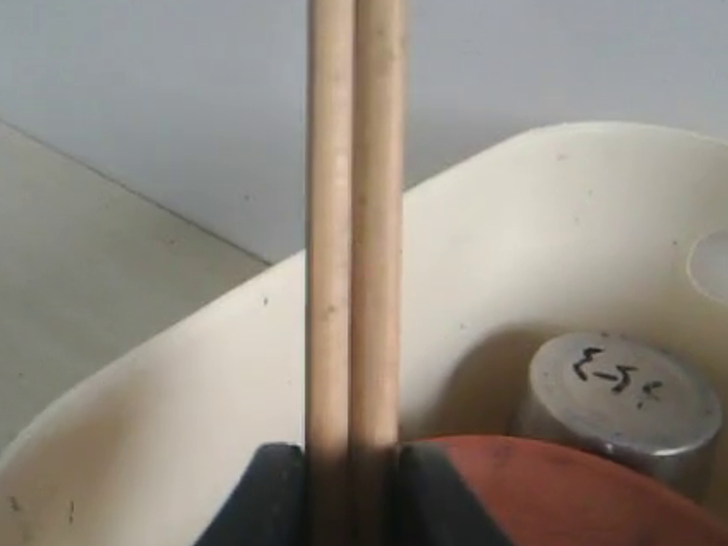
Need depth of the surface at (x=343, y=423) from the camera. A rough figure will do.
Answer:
0.11 meters
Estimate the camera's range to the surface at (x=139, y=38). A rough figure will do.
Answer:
0.41 meters
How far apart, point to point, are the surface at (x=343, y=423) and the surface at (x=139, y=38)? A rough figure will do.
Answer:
0.35 meters
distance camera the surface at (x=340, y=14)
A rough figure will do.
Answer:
0.10 meters
